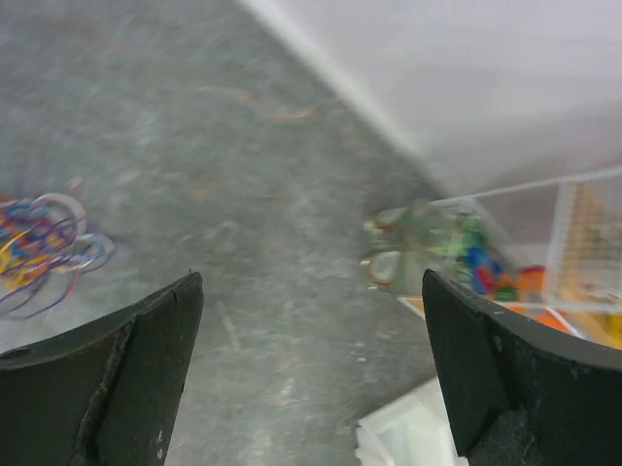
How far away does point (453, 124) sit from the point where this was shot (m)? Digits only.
0.612
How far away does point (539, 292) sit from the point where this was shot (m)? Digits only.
0.658
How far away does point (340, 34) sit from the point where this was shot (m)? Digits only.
0.538
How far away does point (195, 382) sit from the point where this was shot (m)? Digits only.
0.443
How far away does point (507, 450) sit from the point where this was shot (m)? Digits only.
0.085
